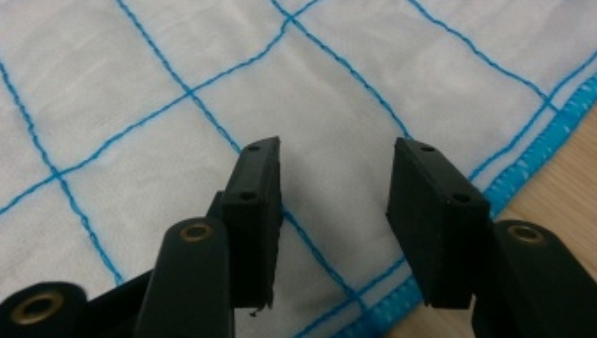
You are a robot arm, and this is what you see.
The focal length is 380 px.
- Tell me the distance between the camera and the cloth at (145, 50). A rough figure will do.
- I'd estimate 155 mm.
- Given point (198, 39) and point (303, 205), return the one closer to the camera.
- Point (303, 205), it seems.
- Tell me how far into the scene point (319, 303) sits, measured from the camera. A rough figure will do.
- Close to 115 mm.
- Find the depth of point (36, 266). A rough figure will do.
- 123 mm from the camera.
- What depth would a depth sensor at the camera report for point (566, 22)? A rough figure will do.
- Roughly 144 mm from the viewpoint.
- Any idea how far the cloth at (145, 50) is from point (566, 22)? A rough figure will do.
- Around 166 mm.
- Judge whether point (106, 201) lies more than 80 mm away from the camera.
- yes
